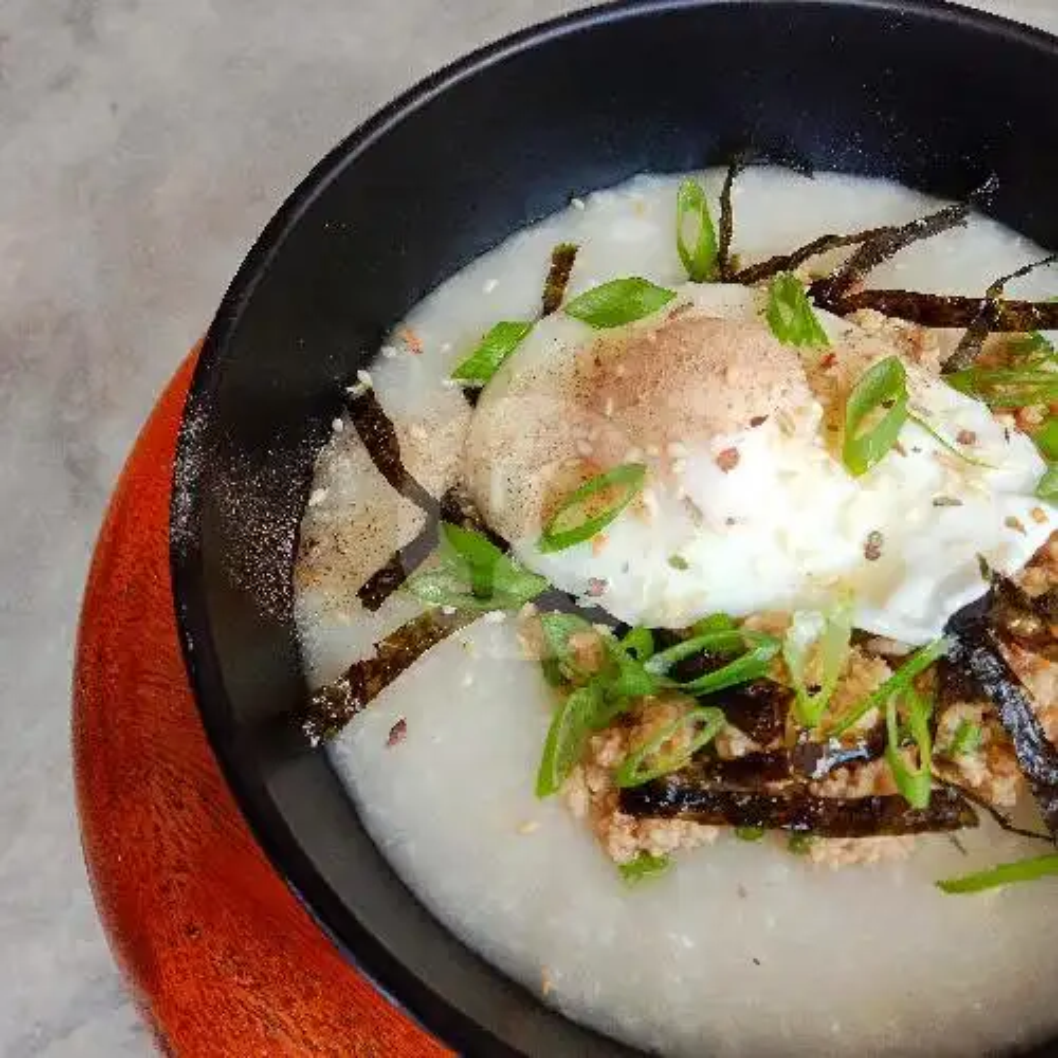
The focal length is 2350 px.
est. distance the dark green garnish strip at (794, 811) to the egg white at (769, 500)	0.045 m.
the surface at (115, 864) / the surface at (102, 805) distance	0.010 m.
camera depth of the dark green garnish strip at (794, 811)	0.340 m.
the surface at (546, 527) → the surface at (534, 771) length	0.036 m.
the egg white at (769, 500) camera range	0.345 m.
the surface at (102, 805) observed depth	0.376 m.
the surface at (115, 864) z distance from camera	0.373 m.
